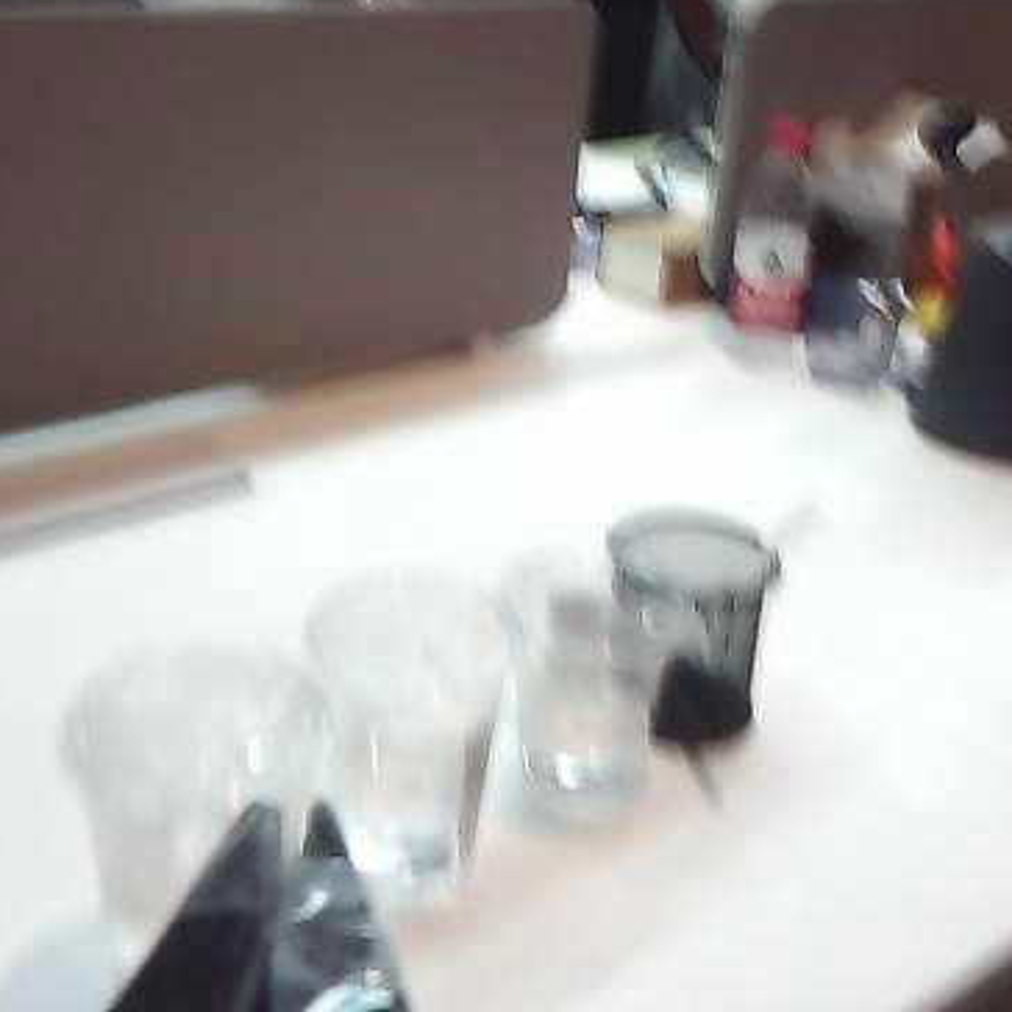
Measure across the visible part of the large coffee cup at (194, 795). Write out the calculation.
Real span ≈ 7.7 cm
Edge pixels: (89, 822), (321, 764)
Span in the image = √((321 - 89)² + (822 - 764)²) = 239 px
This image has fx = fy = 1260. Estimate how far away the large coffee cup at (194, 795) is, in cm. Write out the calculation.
Distance = focal length · real span / span in the image = 1260 · 7.7 / 239 = 40.6 cm
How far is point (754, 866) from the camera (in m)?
0.591
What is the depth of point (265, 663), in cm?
46.7
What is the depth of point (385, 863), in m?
0.555
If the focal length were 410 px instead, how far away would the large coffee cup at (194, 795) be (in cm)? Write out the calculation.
Distance = focal length · real span / span in the image = 410 · 7.7 / 239 = 13.2 cm
